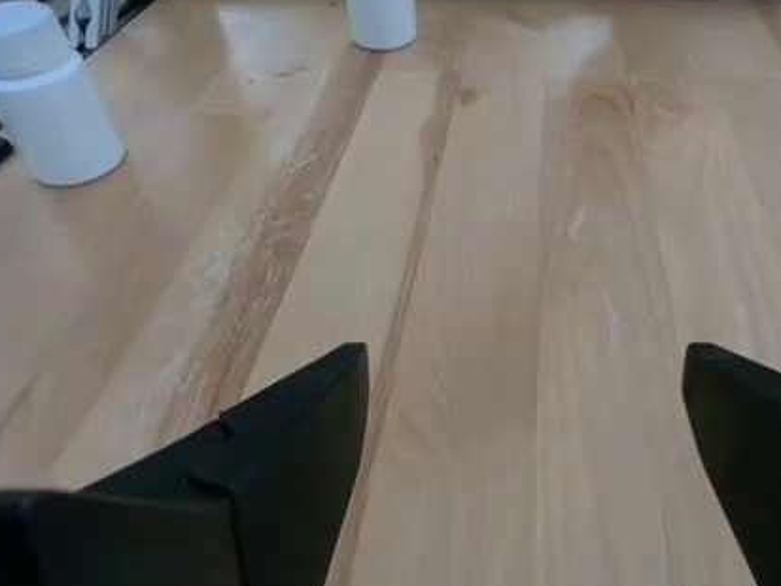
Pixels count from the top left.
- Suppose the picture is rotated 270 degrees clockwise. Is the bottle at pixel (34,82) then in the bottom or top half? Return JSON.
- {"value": "bottom"}
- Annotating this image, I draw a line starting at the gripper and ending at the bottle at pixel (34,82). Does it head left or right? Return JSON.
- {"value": "left"}
